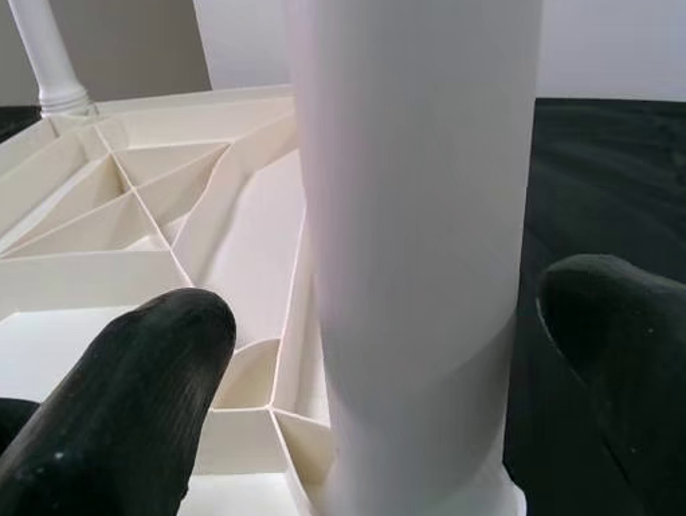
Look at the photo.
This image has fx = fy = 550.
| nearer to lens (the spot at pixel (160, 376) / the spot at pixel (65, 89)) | the spot at pixel (160, 376) |
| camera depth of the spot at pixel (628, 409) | 0.072 m |
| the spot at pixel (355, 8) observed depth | 0.061 m |
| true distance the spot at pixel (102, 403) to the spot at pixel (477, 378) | 0.054 m |
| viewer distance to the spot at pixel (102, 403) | 0.063 m |
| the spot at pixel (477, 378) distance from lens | 0.085 m |
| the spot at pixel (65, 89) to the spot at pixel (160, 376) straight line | 0.515 m |
